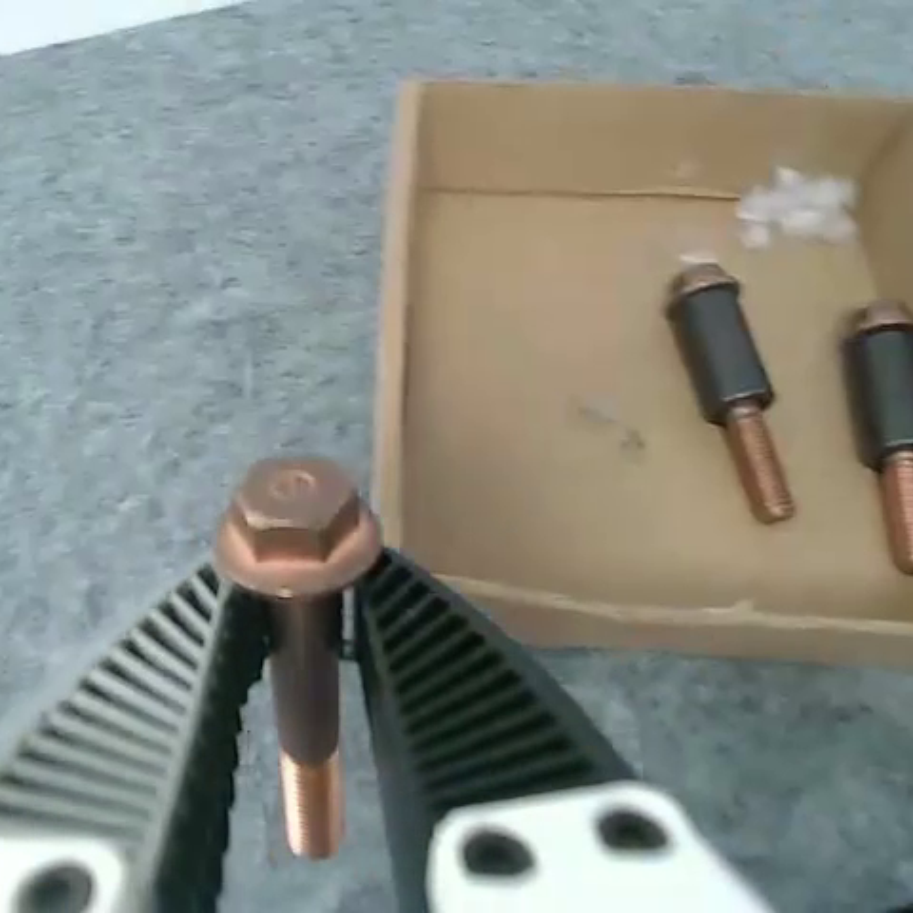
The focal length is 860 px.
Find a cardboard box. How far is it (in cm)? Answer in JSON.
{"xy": [556, 476], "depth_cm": 22.9}
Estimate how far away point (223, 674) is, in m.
0.100
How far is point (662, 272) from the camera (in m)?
0.259
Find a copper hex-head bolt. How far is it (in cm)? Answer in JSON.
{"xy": [721, 360], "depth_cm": 22.9}
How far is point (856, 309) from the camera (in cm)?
25.0
